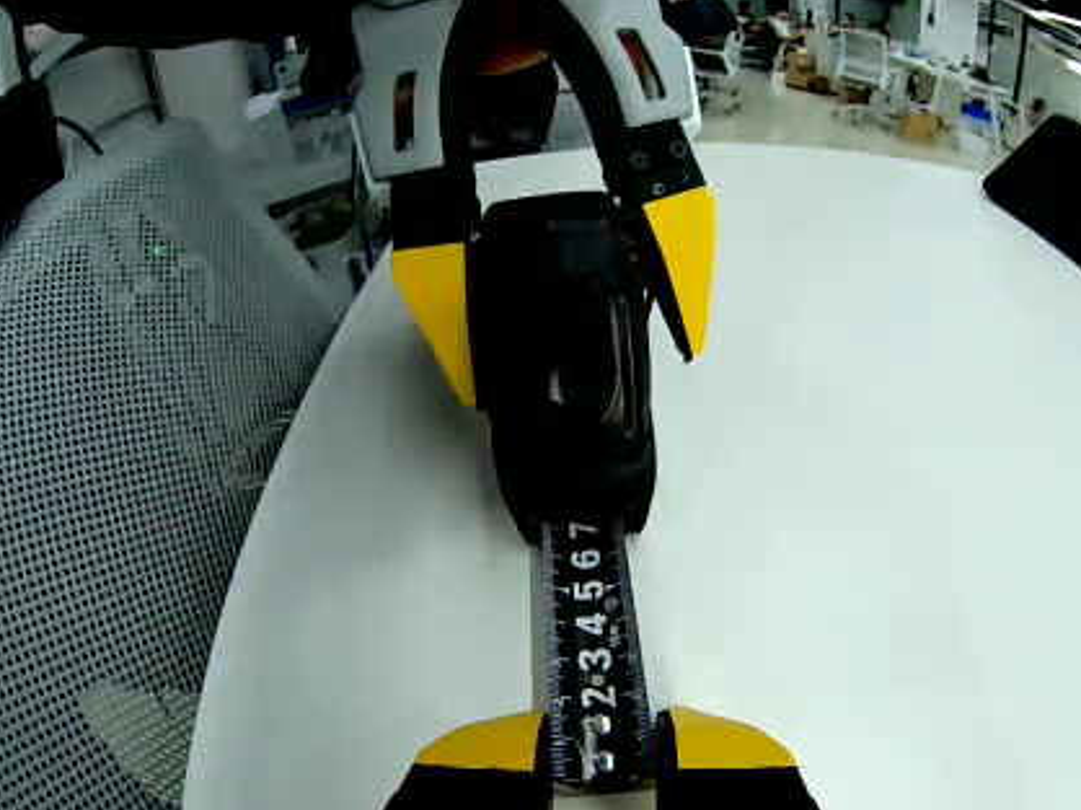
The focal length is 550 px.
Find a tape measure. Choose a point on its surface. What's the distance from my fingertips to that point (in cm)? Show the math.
Where the fingertips would meet: at (621, 691), depth ≈ 12.5 cm
Tape measure: at (596, 666), depth ≈ 12.4 cm
Forward = object depth − fingertip depth = 12.4 − 12.5 = -0.1 cm
Right of the fingertips ≈ -0.6 cm
Down from the fingertips ≈ -0.8 cm
Distance = √(forward² + right² + down²) = √((-0.1)² + (-0.6)² + (-0.8)²) = 1.0 cm
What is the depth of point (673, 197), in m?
0.14
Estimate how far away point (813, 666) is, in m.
0.13
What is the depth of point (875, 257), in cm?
30.2
